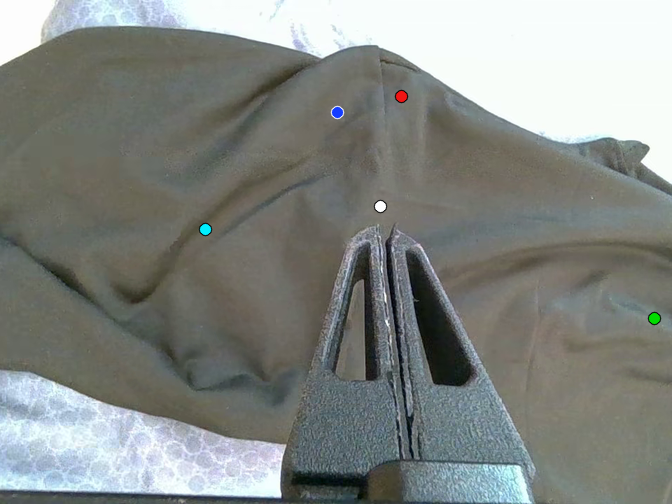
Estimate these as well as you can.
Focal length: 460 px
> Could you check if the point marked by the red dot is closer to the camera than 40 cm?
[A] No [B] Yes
B
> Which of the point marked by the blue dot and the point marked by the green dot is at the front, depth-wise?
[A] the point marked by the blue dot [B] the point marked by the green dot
A
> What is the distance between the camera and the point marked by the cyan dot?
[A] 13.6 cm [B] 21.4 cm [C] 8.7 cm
B
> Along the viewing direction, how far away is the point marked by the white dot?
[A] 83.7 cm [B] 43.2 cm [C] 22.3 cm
C
